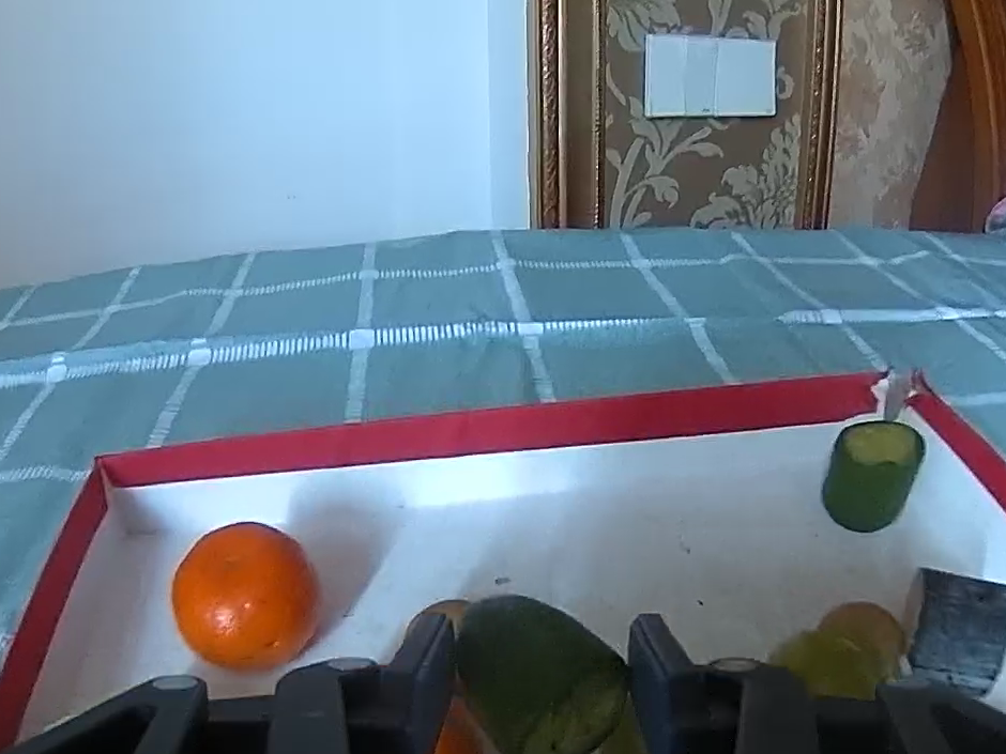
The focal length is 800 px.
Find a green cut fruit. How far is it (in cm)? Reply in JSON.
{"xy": [545, 687], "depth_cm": 15.5}
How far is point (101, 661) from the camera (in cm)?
21.5
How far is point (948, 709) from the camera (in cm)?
8.4
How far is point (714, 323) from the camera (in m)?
0.43
